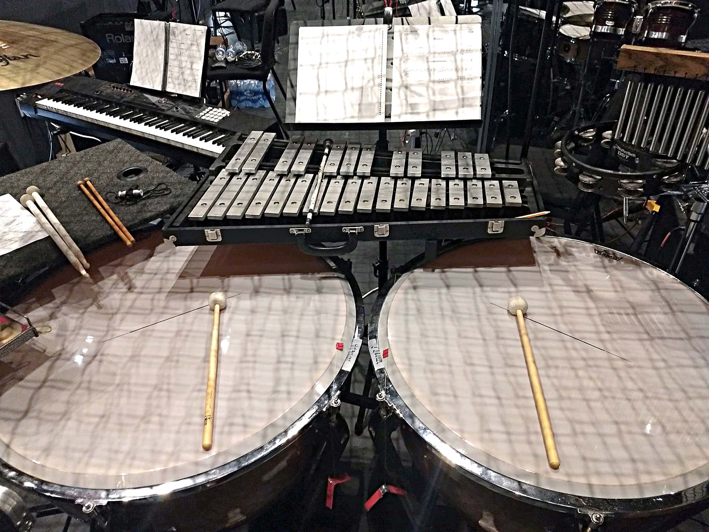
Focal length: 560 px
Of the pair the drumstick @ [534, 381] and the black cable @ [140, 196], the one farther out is the black cable.
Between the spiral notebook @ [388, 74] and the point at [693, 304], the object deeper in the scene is the spiral notebook @ [388, 74].
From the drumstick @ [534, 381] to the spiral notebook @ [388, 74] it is 32 inches.
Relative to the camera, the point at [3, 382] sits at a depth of 40 inches.
